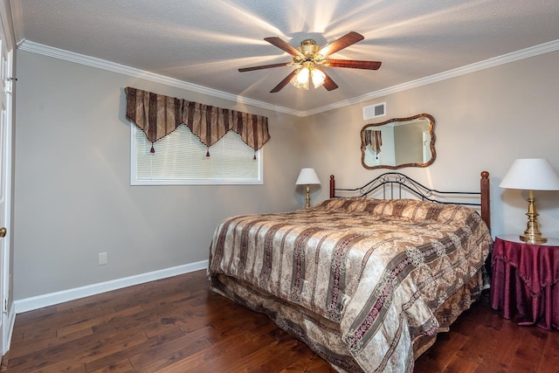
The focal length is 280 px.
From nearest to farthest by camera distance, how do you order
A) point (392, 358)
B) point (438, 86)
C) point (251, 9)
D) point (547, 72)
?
1. point (392, 358)
2. point (251, 9)
3. point (547, 72)
4. point (438, 86)

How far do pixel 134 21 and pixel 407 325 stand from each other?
114 inches

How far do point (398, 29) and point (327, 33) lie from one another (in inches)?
23.2

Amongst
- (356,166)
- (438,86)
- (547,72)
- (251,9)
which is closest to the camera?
(251,9)

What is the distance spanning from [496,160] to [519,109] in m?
0.53

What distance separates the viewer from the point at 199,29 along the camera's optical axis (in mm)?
2330

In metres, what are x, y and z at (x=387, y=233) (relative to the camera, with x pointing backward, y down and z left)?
(-2.06, 0.35, -0.80)

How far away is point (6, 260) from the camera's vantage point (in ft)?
6.37

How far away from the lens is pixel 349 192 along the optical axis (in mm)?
4281

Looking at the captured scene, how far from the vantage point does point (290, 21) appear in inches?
87.5

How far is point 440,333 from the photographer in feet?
6.86

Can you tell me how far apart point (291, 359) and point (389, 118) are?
324 centimetres

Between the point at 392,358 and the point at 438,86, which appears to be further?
the point at 438,86

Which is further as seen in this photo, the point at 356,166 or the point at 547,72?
the point at 356,166

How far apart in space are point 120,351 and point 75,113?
227cm

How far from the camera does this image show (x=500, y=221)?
2916 millimetres

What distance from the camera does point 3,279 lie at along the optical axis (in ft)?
5.92

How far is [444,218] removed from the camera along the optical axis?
2.76 m

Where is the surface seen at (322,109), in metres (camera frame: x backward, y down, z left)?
(-4.66, -1.30, -0.73)

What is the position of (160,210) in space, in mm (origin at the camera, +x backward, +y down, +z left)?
(-3371, 298, 1452)

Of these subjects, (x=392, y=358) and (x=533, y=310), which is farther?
(x=533, y=310)

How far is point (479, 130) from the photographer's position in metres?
3.05

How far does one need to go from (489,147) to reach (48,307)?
4.69 m
